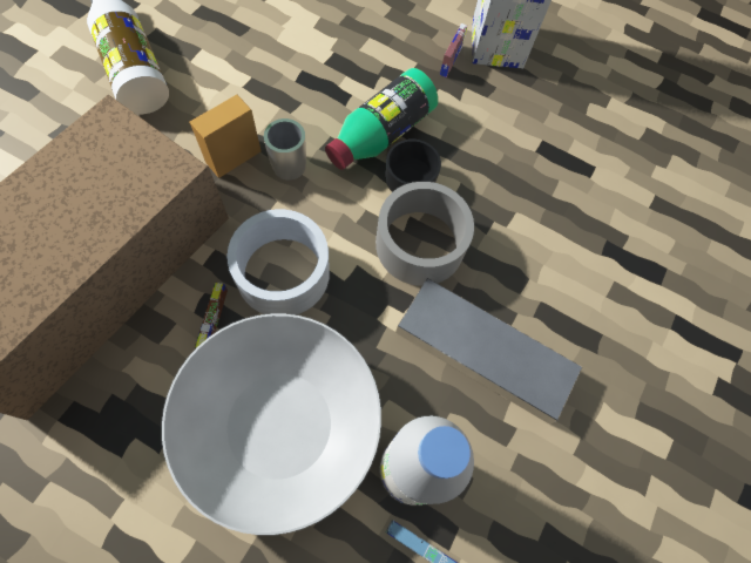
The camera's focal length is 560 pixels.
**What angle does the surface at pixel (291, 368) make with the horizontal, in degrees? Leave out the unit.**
28

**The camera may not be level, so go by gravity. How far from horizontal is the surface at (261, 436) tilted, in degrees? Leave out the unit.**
0

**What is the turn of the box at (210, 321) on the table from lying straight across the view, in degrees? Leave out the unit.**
80

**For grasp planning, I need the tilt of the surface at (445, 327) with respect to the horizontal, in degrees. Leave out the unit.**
0

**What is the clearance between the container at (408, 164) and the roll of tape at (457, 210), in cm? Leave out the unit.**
0.5

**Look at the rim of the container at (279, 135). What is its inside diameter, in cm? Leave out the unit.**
3.4

